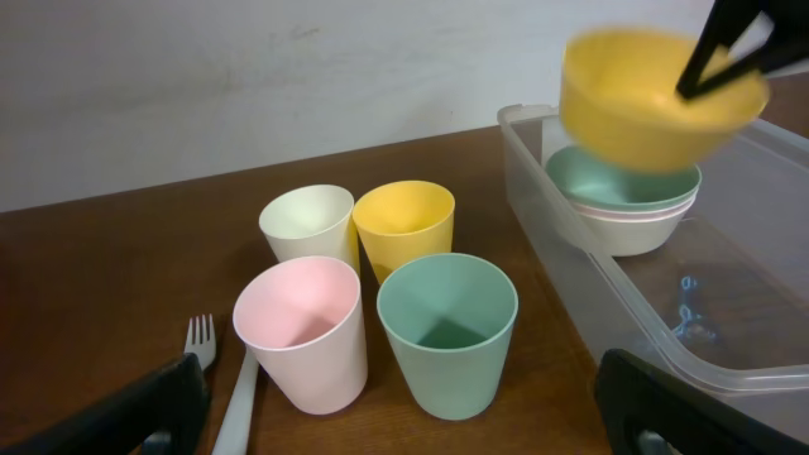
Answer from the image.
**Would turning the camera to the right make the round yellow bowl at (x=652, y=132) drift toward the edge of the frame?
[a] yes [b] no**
b

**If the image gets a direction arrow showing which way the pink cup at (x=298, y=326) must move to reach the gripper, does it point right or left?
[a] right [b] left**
a

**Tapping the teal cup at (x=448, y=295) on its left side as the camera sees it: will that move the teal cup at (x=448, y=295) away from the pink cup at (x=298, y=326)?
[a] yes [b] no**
a

